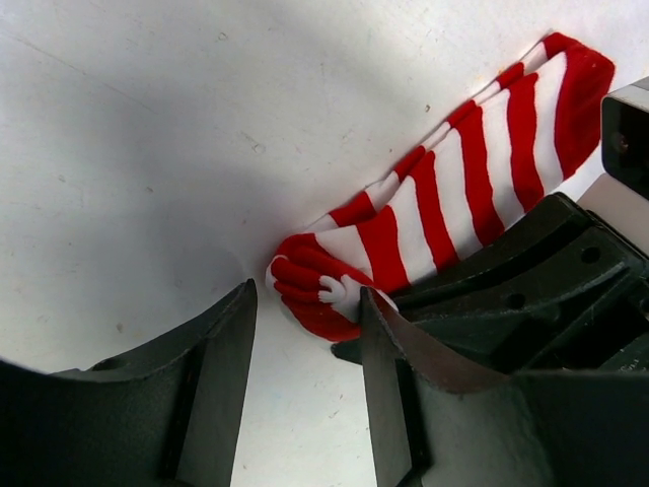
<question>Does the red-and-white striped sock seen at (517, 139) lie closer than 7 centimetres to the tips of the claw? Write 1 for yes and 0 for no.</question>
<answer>0</answer>
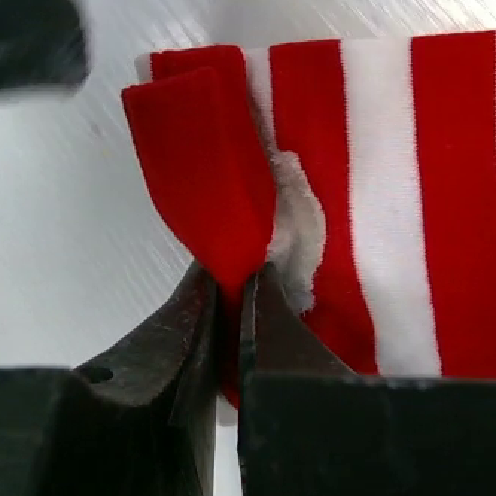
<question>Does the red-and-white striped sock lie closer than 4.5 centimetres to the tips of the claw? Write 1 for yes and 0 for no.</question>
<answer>0</answer>
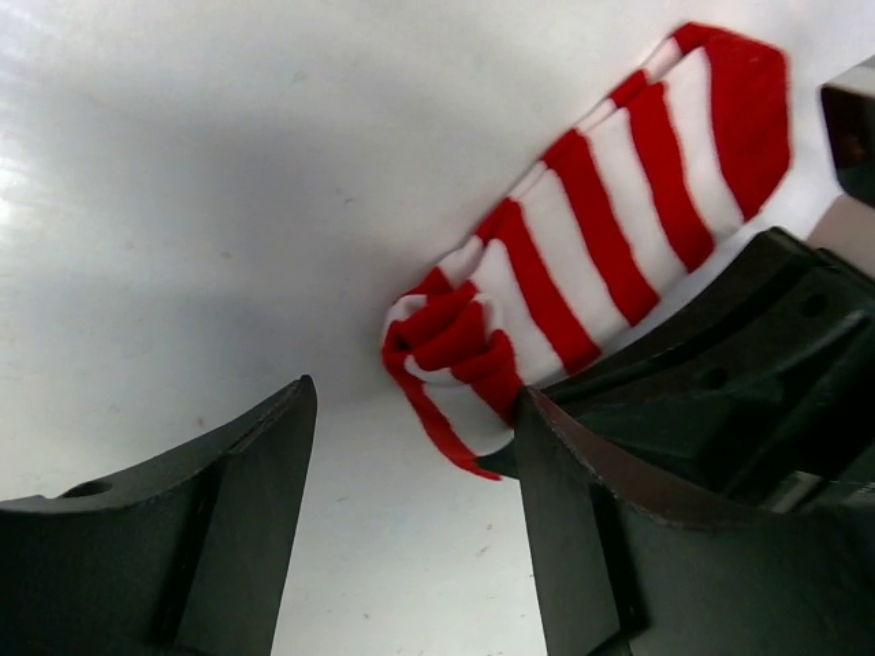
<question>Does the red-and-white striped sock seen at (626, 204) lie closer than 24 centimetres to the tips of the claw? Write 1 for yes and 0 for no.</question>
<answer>1</answer>
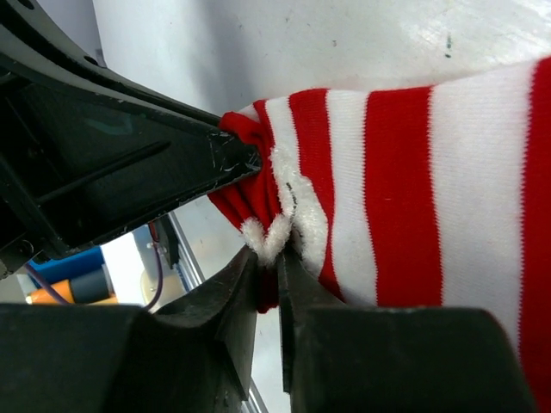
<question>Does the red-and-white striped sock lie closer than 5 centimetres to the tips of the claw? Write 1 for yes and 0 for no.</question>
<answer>0</answer>
